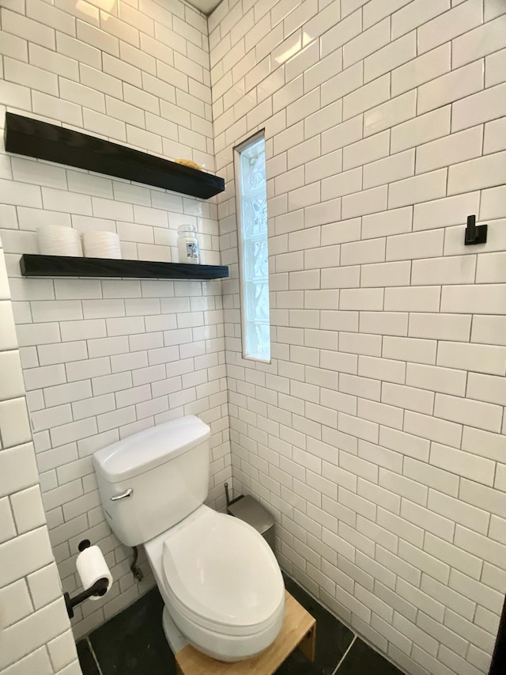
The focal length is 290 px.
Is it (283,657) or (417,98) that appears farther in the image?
(283,657)

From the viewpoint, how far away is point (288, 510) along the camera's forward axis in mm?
1466

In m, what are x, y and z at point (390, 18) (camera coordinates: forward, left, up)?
(0.86, -0.42, 0.97)

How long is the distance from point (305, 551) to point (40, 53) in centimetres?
234

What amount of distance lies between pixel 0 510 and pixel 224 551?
92cm

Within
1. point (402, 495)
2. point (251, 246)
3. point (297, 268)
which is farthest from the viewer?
point (251, 246)

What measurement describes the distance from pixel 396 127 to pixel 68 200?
1.20m

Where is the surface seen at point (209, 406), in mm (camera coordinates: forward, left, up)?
(1661, 255, -400)

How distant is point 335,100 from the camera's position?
3.35 ft

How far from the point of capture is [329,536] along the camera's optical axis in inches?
50.6

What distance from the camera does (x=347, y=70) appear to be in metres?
0.98

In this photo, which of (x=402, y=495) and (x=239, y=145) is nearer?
(x=402, y=495)

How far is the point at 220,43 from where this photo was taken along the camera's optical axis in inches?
56.1

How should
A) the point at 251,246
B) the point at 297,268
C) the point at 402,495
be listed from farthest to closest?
the point at 251,246
the point at 297,268
the point at 402,495

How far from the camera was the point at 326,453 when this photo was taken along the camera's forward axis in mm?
1247

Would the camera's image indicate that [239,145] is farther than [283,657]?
Yes

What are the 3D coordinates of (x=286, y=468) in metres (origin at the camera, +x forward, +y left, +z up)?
(1.44, -0.17, -0.66)

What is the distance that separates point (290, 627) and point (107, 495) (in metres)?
0.89

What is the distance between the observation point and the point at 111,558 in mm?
1333

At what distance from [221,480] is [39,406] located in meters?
1.11

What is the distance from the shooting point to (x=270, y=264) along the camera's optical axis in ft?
4.44

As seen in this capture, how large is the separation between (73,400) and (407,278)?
1.34 m

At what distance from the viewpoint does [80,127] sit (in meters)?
1.13
